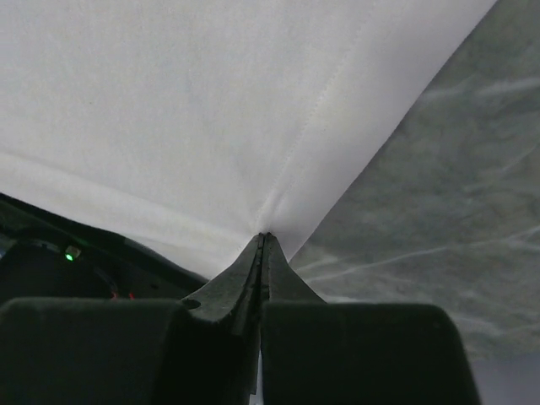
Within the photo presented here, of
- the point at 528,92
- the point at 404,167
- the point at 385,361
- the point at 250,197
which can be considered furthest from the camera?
the point at 250,197

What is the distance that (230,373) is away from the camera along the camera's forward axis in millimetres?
61

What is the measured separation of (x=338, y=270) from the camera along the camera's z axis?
175mm

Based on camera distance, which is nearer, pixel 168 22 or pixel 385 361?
pixel 385 361

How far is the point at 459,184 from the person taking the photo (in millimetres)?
118

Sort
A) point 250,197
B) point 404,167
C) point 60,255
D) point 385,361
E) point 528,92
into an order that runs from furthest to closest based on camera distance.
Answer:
point 60,255
point 250,197
point 404,167
point 528,92
point 385,361

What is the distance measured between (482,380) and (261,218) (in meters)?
0.23

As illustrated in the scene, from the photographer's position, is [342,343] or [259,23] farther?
[259,23]

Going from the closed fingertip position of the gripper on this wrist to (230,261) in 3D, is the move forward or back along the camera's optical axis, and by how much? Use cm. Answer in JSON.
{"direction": "forward", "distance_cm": 2.8}

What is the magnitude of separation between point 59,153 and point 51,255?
65 mm

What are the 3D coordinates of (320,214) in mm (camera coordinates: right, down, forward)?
(19, 6, 144)

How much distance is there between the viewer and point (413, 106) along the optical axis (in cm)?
10.1

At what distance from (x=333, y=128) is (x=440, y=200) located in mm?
51

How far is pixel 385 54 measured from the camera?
0.09 metres

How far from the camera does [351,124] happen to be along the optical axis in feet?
0.36

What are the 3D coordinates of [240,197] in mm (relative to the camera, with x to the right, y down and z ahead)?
(-16, -2, 143)

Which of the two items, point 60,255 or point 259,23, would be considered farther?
point 60,255

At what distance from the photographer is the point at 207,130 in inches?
4.85

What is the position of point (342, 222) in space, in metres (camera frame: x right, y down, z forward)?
(0.029, 0.009, 0.146)

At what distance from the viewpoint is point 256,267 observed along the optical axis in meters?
0.10

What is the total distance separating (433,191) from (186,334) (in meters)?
0.11

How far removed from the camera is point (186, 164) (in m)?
0.14

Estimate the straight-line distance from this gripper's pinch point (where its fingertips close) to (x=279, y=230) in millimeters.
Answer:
9

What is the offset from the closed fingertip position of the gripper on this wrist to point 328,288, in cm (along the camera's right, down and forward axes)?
(3.5, 3.2, 4.2)

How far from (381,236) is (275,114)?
2.91 inches

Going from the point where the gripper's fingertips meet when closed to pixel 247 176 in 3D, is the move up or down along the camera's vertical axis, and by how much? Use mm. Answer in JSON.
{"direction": "up", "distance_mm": 28}

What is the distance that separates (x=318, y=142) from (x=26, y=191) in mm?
154
